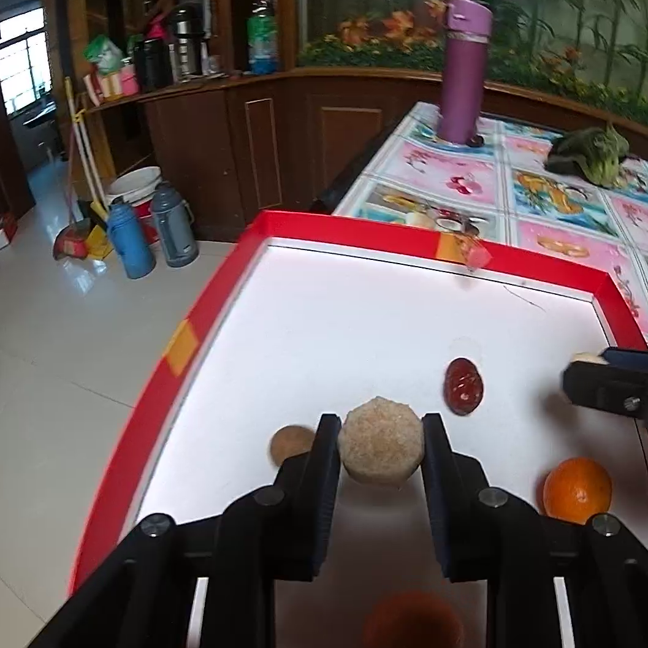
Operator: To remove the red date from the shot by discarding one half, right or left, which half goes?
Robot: right
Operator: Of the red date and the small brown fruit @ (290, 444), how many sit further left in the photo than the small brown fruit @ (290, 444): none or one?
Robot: none
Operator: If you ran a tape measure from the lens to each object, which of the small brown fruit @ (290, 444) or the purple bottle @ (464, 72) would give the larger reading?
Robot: the purple bottle
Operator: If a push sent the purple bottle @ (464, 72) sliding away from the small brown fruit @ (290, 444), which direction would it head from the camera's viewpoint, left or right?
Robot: right
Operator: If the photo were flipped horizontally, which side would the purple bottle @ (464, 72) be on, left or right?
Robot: left
